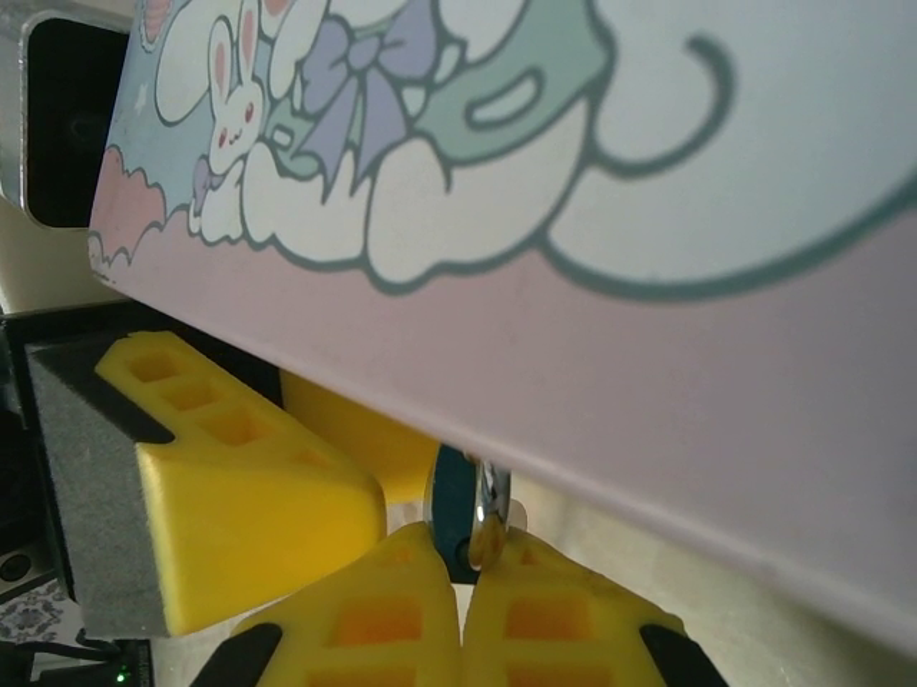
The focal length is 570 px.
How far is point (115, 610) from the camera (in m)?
0.10
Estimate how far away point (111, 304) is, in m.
0.13
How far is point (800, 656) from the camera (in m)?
0.09
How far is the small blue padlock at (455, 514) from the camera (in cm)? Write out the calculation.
True size ≈ 1.3 cm
Opposite edges: (424, 511), (508, 520)
Size in pixels = √((508 − 424)² + (520 − 511)²) = 84 px
Depth = focal length × true size ÷ size in pixels = 570 × 1.3 ÷ 84 = 8.8 cm
